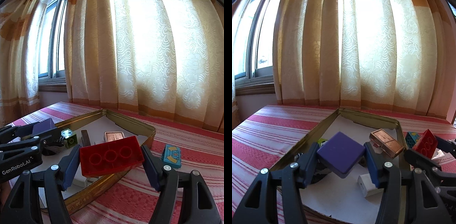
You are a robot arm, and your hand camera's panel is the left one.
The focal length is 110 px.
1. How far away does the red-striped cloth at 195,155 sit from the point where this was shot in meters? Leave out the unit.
0.208
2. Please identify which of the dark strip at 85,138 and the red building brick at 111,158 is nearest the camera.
red building brick
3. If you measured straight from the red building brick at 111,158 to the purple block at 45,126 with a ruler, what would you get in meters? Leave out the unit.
0.117
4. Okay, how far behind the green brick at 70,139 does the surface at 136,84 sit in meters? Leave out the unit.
0.209
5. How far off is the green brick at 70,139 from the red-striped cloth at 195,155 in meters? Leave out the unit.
0.335
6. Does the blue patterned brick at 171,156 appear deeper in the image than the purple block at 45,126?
yes
